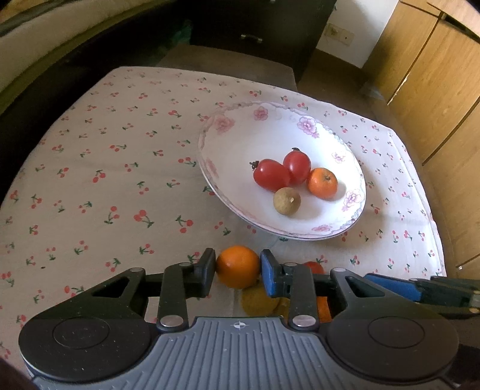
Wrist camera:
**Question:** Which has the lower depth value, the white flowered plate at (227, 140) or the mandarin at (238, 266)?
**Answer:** the mandarin

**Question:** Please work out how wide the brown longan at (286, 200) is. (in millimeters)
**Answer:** 26 mm

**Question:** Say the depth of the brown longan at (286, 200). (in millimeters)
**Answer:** 193 mm

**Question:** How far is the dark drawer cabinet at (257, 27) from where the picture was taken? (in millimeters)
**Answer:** 730 mm

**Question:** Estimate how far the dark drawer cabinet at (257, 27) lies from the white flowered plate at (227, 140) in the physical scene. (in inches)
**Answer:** 32.8 in

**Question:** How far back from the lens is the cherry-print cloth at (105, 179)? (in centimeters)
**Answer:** 19.5 cm

